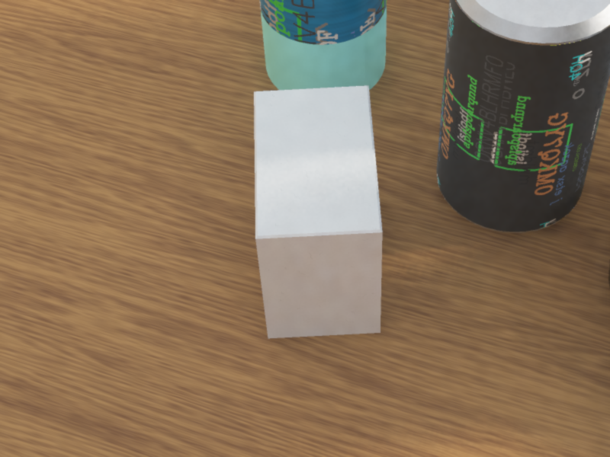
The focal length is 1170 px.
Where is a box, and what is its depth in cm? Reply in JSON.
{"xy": [317, 212], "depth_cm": 43.7}
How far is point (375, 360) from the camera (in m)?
0.479
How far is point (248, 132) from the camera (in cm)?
55.8
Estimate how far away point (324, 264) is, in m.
0.446
